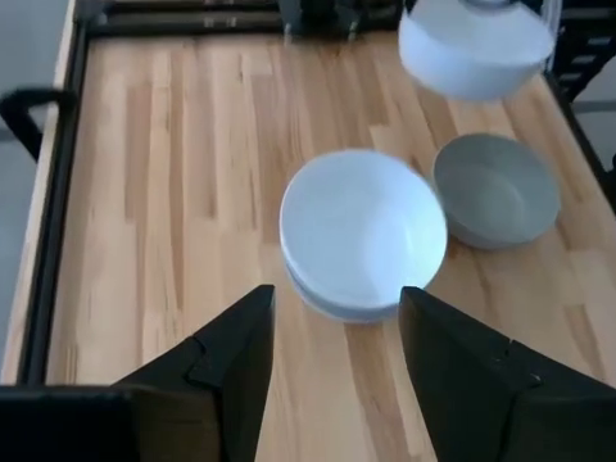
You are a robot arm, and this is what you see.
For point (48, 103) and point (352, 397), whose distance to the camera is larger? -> point (48, 103)
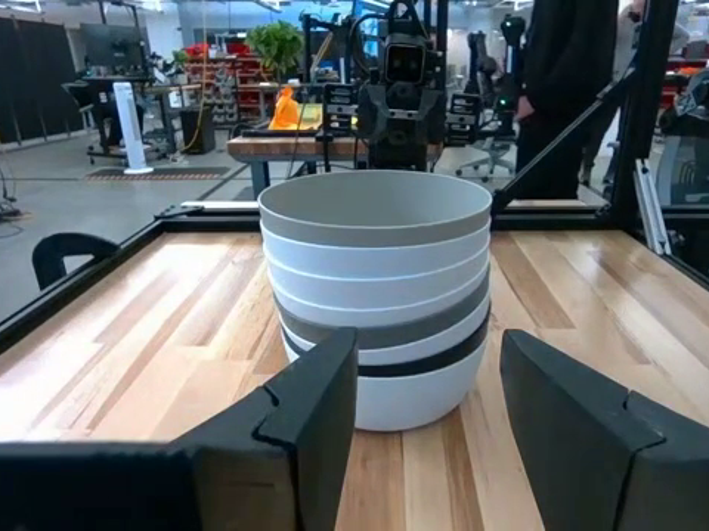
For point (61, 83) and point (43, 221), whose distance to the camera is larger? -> point (61, 83)
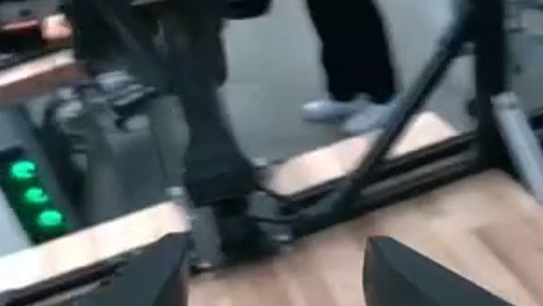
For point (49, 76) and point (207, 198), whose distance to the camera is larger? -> point (49, 76)
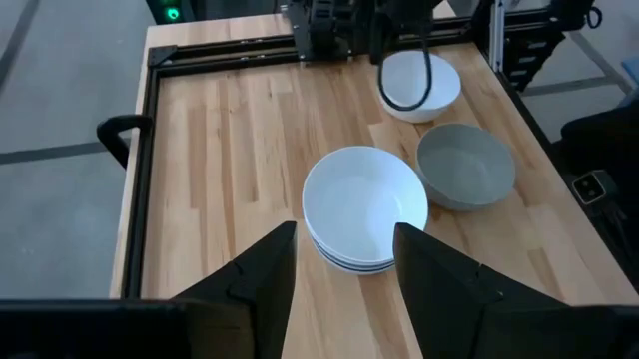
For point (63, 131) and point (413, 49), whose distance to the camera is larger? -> point (63, 131)
